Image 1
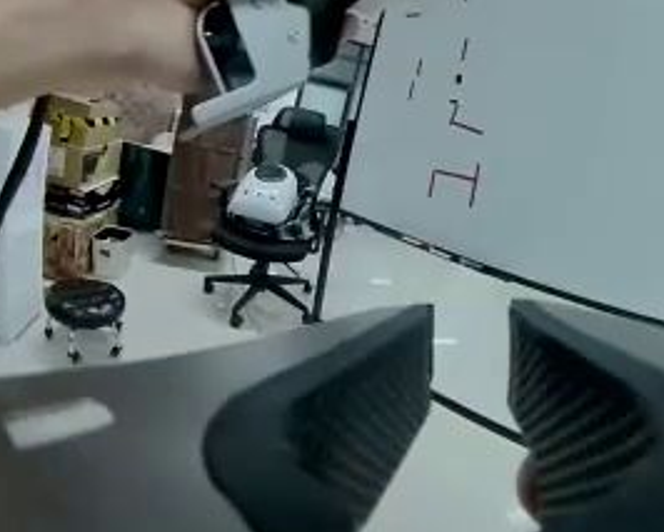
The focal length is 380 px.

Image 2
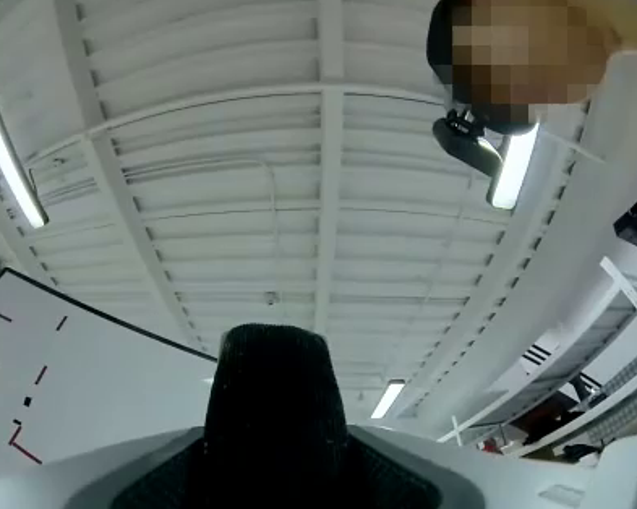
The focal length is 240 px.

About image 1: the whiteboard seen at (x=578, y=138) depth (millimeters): 728
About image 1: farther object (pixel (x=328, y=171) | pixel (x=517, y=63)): pixel (x=328, y=171)
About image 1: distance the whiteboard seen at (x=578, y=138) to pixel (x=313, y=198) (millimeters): 1730
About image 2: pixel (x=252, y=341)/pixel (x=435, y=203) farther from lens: pixel (x=435, y=203)
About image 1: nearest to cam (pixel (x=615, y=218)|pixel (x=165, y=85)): pixel (x=165, y=85)
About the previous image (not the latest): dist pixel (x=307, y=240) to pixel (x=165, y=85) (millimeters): 2005
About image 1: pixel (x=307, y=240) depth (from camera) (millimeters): 2160
